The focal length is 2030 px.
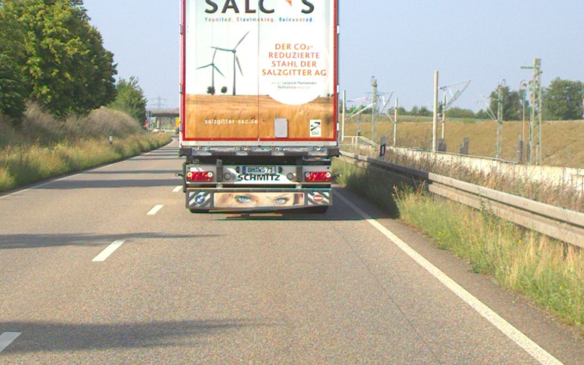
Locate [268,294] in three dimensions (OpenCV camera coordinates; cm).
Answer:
(-21, 101, 1851)

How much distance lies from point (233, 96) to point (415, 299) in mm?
13243

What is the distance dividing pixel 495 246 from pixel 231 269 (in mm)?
2990

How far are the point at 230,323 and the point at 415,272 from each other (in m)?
5.74

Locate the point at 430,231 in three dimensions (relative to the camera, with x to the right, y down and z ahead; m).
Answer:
(2.02, 0.70, 29.52)

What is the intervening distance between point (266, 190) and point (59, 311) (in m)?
21.0

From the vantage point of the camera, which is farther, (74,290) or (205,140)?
(205,140)

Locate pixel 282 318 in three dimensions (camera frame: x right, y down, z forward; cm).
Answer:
(-7, 108, 1622)

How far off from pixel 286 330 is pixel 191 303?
227 cm

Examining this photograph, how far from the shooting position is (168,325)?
1565 cm

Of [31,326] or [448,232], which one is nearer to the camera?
[31,326]

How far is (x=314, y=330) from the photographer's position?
1543cm

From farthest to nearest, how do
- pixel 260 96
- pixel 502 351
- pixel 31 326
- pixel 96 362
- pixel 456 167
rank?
pixel 456 167 > pixel 260 96 > pixel 31 326 > pixel 502 351 > pixel 96 362

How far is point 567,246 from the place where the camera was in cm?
2070

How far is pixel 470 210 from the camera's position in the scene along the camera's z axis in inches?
1073

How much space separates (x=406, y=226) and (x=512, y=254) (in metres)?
9.91

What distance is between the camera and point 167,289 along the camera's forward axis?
19108 mm

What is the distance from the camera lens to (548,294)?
17.4 metres

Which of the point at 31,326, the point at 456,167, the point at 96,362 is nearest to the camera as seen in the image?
the point at 96,362

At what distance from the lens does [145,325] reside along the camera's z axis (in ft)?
51.6

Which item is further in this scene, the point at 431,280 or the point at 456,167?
the point at 456,167

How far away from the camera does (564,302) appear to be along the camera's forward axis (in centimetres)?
1668

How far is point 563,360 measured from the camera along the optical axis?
13.5 m
